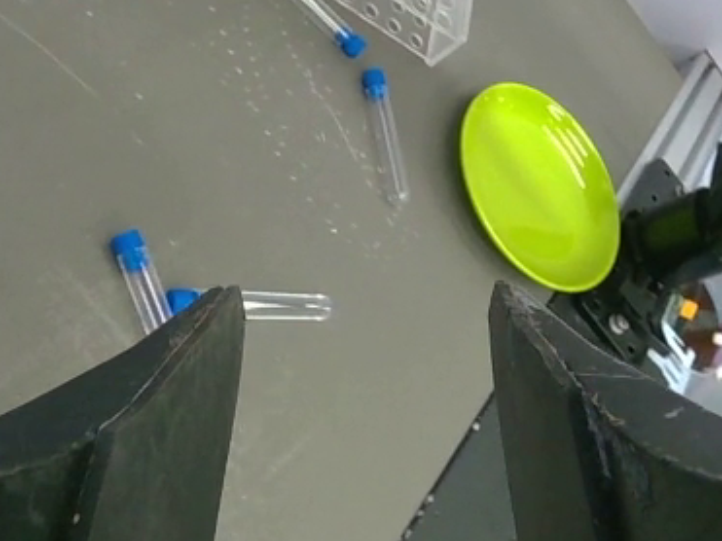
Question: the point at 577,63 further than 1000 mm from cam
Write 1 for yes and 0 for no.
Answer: 0

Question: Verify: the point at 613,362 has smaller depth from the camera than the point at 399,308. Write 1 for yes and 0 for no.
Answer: 1

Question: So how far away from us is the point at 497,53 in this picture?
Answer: 558 mm

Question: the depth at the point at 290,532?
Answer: 354 mm

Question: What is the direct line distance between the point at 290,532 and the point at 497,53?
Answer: 371 mm

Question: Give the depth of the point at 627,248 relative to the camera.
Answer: 557 mm

